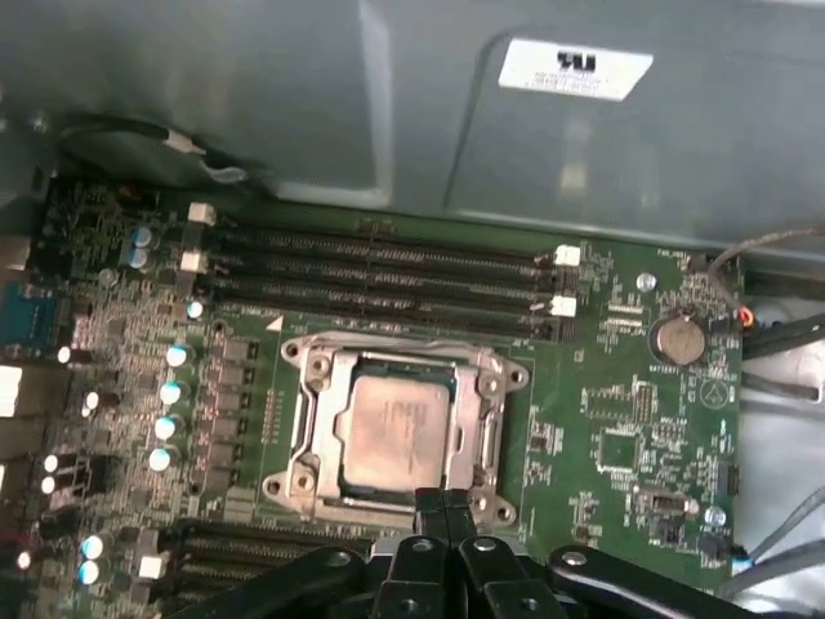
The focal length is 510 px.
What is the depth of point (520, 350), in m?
0.215
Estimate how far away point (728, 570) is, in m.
0.208
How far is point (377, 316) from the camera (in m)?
0.212
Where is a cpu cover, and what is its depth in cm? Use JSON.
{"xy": [496, 418], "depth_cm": 20.6}
